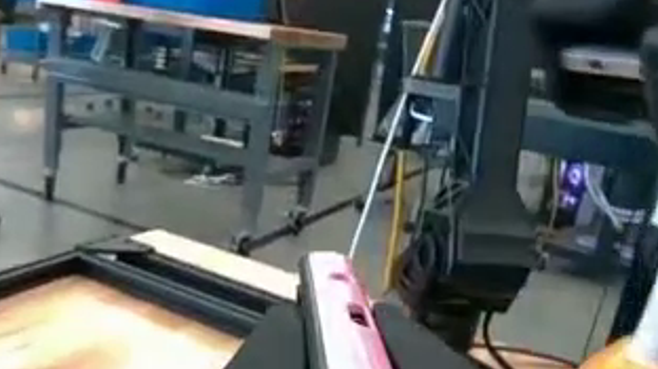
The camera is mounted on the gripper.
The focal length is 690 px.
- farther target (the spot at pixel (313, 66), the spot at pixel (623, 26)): the spot at pixel (313, 66)
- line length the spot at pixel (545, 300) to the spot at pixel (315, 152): 1.31 metres
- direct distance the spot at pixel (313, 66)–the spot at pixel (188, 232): 1.05 metres
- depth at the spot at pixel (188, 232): 3.08 metres
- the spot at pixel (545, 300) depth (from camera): 3.27 metres
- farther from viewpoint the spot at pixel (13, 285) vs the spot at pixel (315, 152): the spot at pixel (315, 152)
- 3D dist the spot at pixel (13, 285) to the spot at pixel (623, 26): 0.54 metres
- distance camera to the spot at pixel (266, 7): 3.20 metres
